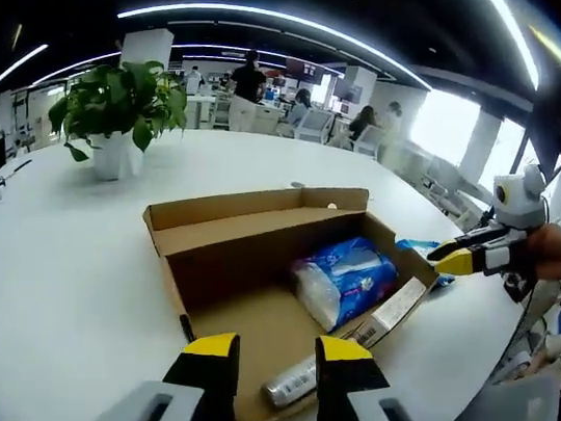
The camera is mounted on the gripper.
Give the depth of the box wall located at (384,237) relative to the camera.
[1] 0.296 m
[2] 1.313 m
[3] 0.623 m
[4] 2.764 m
1
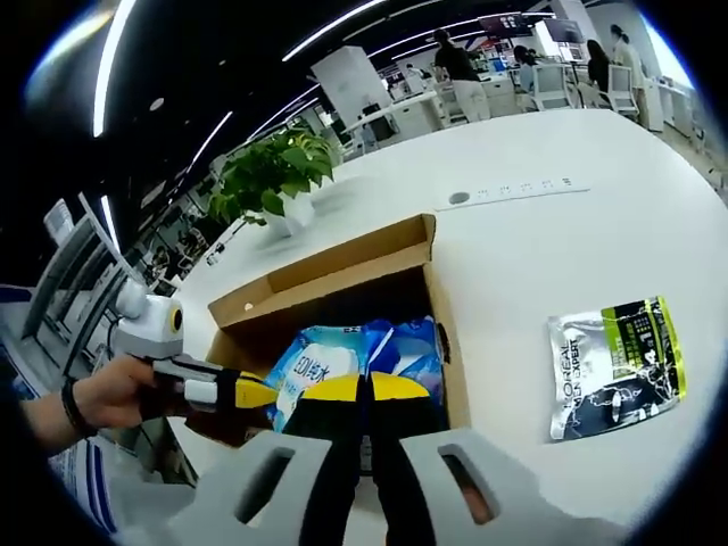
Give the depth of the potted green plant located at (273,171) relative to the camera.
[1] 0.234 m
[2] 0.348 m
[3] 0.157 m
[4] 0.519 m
4
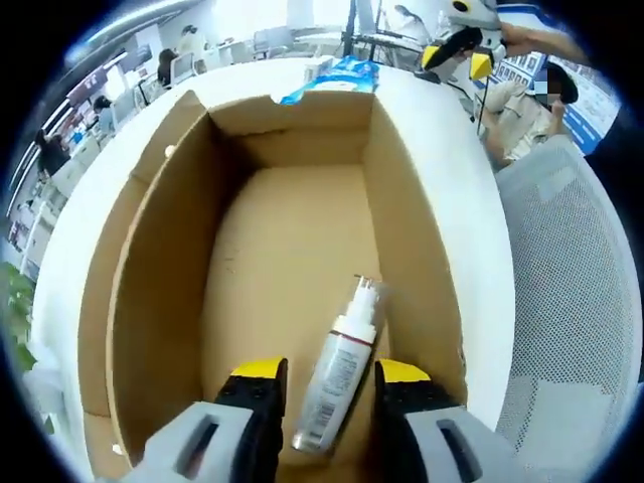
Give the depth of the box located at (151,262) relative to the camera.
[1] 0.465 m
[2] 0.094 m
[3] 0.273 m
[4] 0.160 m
2
